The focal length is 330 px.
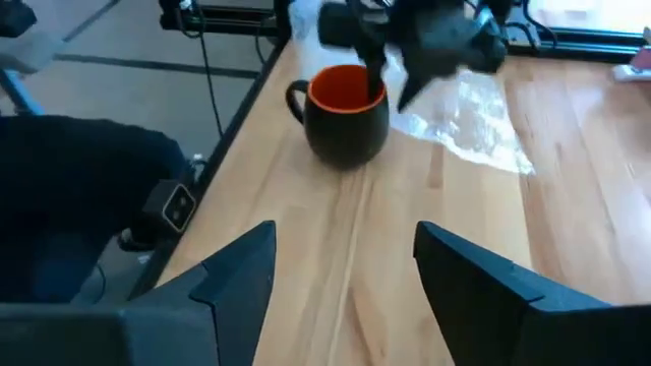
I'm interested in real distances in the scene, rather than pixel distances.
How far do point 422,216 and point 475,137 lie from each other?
14.3cm

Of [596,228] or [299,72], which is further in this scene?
[299,72]

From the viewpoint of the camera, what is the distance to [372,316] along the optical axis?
30.4 centimetres

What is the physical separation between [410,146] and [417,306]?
0.197 m

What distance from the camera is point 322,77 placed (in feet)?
1.236

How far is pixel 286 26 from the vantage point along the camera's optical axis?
557 mm

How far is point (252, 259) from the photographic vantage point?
8.1 centimetres

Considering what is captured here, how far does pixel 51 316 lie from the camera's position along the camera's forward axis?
0.117 ft

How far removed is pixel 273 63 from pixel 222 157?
200 mm

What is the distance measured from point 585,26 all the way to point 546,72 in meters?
0.135

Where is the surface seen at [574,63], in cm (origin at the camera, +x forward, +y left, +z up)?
(50.8, -38.6, 18.8)

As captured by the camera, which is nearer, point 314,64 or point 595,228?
point 595,228

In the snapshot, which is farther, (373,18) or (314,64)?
(314,64)

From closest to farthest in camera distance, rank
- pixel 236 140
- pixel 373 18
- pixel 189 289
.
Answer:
pixel 189 289, pixel 373 18, pixel 236 140

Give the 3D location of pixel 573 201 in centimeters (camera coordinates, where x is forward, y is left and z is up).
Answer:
(36.5, -27.6, -2.0)

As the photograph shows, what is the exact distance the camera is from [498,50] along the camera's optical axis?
26.4 centimetres

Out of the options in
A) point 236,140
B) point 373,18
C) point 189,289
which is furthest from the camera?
point 236,140

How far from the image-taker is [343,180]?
0.393 metres

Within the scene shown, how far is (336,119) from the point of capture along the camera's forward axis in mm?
341

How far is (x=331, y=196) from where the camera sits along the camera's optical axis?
381 mm

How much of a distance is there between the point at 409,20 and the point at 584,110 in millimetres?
327

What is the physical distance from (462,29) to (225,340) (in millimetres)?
283

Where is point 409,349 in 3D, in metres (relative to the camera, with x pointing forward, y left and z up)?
(0.287, -0.073, -0.144)
